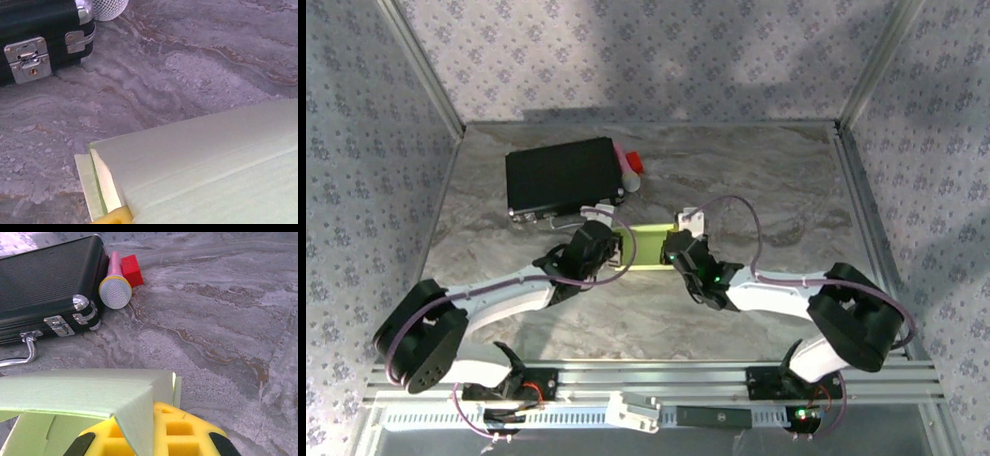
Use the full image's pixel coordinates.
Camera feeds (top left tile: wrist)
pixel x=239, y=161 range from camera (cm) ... 10.2
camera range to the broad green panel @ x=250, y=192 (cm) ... 8.3
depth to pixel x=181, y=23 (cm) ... 28.7
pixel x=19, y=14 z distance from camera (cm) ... 17.7
